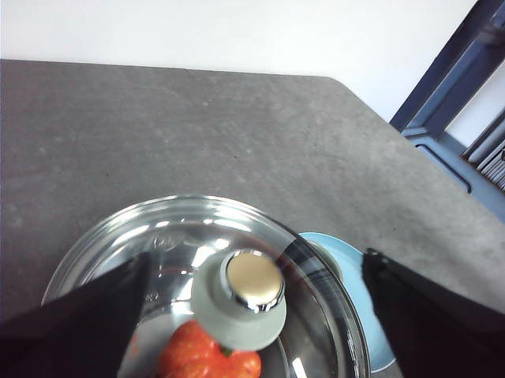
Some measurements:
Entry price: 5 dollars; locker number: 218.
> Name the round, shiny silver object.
A metal bowl
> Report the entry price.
The entry price is 5 dollars.
> Required end-effector translation to the spot at <207, 361>? Answer in mm.
38 millimeters to the left, 143 millimeters down, 92 millimeters forward.
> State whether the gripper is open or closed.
The gripper is open.
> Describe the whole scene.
A shiny metal bowl sits on a dark grey table, holding a glossy red item and a pale grey-green rounded item with a tan top. A light blue round dish is partly hidden behind the bowl. Part of a blue structure is visible beyond the table, and dark, blurry gripper fingers reach in from both sides.
